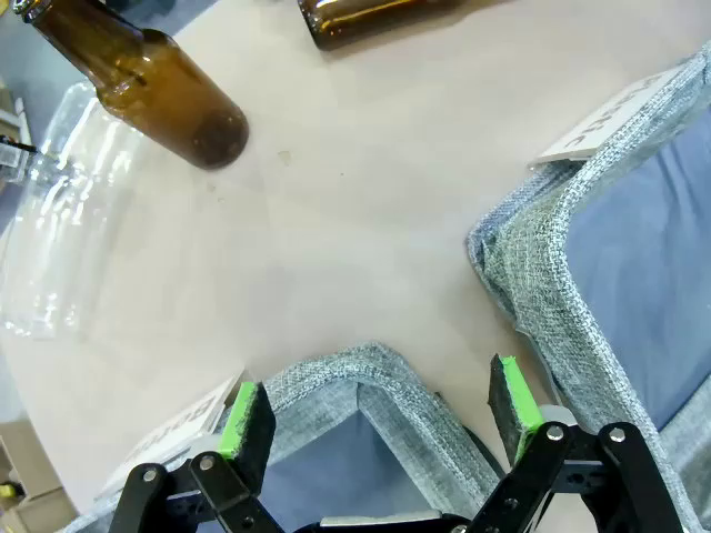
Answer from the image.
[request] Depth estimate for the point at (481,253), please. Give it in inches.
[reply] 9.5
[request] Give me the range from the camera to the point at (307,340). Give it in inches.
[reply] 10.1
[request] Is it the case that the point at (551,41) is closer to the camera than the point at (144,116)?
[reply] No
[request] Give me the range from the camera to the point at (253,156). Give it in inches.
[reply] 10.8
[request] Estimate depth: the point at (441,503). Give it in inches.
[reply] 8.8
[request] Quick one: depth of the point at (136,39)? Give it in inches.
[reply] 6.2
